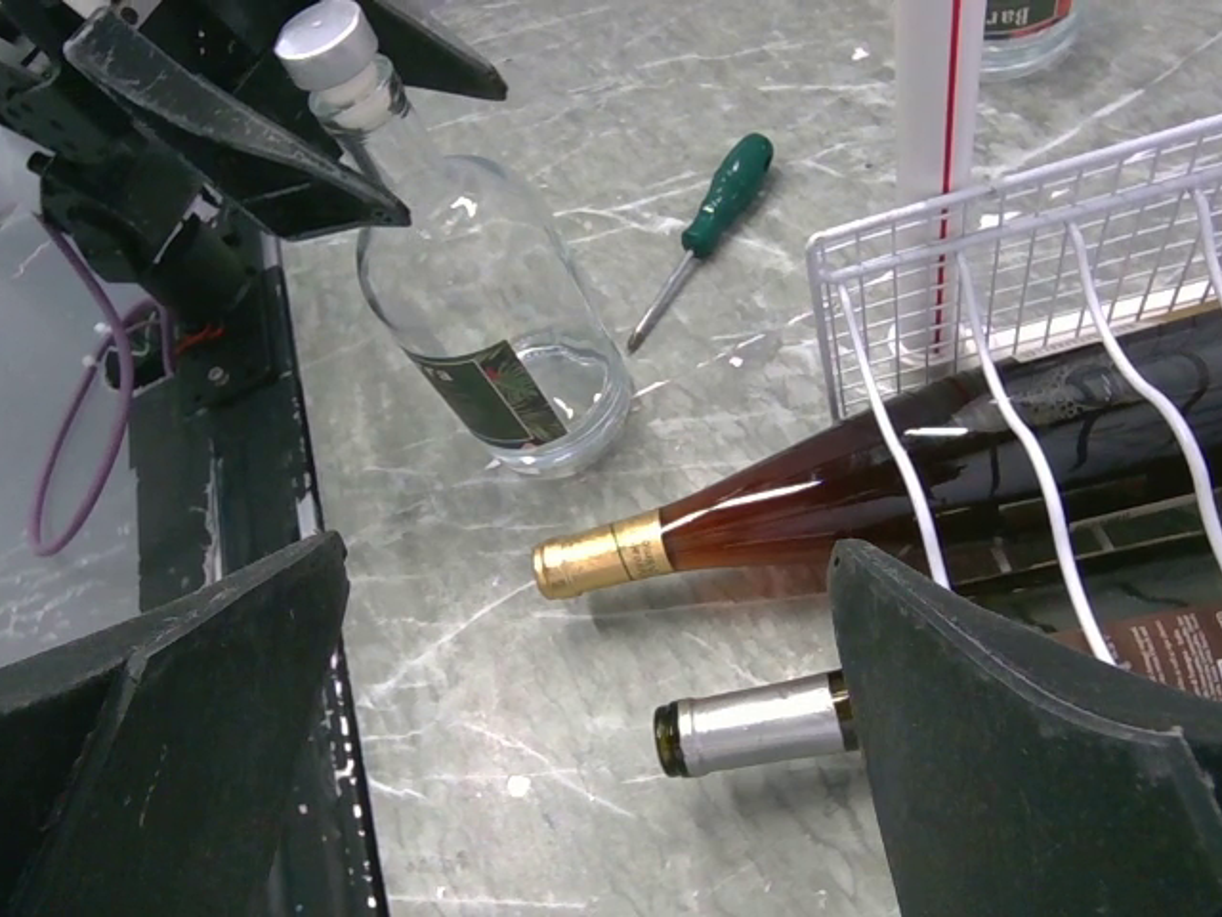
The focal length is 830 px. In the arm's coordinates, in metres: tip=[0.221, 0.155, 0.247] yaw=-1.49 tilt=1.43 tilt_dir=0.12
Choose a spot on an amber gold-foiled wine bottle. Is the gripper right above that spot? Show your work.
Amber gold-foiled wine bottle: at (821, 495)
Spot straight below the gripper: (744, 769)
Gap right in the picture ~ 0.041 m
Gap up in the picture ~ 0.103 m
Picture right, in the arm's axes = (cos(yaw), sin(yaw)) = (cos(-1.49), sin(-1.49)) = (0.081, -0.997)
Picture up, in the arm's axes = (-sin(yaw), cos(yaw)) = (0.997, 0.081)
Move = gap right * picture right + gap up * picture up = 0.041 * (0.081, -0.997) + 0.103 * (0.997, 0.081) = (0.106, -0.033) m
Goal = tip + move = (0.221, 0.155) + (0.106, -0.033) = (0.327, 0.122) m
Length of the move = sqrt(0.106**2 + (-0.033)**2) = 0.111 m
Lined up (within 0.02 m)? 0.111 >= 0.02, so no
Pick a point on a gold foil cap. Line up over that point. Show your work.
Gold foil cap: at (613, 554)
Spot straight below the gripper: (744, 769)
Gap right in the picture ~ -0.051 m
Gap up in the picture ~ 0.093 m
Picture right, in the arm's axes = (cos(yaw), sin(yaw)) = (cos(-1.49), sin(-1.49)) = (0.081, -0.997)
Picture up, in the arm's axes = (-sin(yaw), cos(yaw)) = (0.997, 0.081)
Move = gap right * picture right + gap up * picture up = -0.051 * (0.081, -0.997) + 0.093 * (0.997, 0.081) = (0.089, 0.058) m
Goal = tip + move = (0.221, 0.155) + (0.089, 0.058) = (0.310, 0.213) m
Length of the move = sqrt(0.089**2 + 0.058**2) = 0.106 m
Already lined up (within 0.02 m)? 0.106 >= 0.02, so no
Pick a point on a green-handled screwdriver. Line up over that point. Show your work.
Green-handled screwdriver: at (737, 180)
Spot straight below the gripper: (744, 769)
Gap right in the picture ~ 0.020 m
Gap up in the picture ~ 0.341 m
Picture right, in the arm's axes = (cos(yaw), sin(yaw)) = (cos(-1.49), sin(-1.49)) = (0.081, -0.997)
Picture up, in the arm's axes = (-sin(yaw), cos(yaw)) = (0.997, 0.081)
Move = gap right * picture right + gap up * picture up = 0.020 * (0.081, -0.997) + 0.341 * (0.997, 0.081) = (0.342, 0.008) m
Goal = tip + move = (0.221, 0.155) + (0.342, 0.008) = (0.563, 0.163) m
Length of the move = sqrt(0.342**2 + 0.008**2) = 0.342 m
Already lined up (within 0.02 m)? 0.342 >= 0.02, so no
